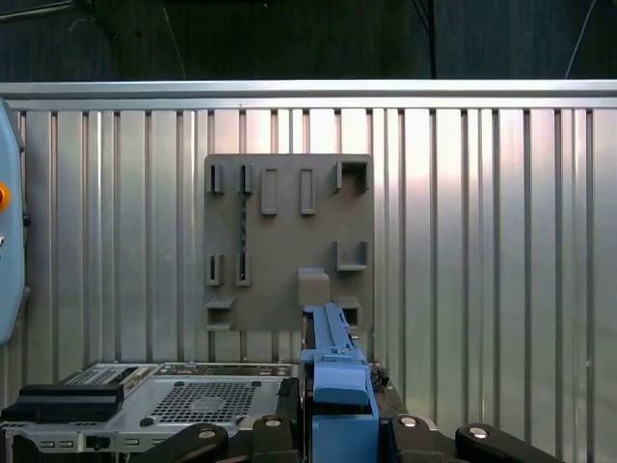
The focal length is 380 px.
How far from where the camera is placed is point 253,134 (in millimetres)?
475

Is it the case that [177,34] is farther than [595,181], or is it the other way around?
[177,34]

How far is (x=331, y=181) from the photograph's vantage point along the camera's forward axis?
465 millimetres

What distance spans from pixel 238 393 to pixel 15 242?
0.31 metres

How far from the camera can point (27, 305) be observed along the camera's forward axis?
1.558ft

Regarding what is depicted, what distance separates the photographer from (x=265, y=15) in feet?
4.26

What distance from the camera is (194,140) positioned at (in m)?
0.47

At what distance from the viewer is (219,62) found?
1.30 metres

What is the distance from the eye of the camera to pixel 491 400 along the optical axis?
1.565 feet

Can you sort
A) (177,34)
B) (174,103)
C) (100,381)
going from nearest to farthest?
(100,381) → (174,103) → (177,34)

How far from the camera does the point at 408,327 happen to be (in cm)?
47.7

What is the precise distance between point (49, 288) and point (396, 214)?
1.462 feet

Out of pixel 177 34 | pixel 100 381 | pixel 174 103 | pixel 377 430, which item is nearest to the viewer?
pixel 377 430

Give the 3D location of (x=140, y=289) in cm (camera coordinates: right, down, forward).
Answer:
(-21.1, 6.7, 47.5)

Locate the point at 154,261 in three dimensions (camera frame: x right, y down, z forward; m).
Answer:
(-0.192, 0.032, 0.475)

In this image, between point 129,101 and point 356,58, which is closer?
point 129,101

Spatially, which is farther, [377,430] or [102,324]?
[102,324]

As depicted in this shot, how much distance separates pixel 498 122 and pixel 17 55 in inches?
61.06

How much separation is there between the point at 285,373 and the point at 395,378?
143 mm

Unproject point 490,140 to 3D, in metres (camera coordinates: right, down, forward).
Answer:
(0.228, -0.120, 0.476)

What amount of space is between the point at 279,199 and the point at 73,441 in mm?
305

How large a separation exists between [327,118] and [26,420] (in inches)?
16.95

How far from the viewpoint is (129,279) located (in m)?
0.47
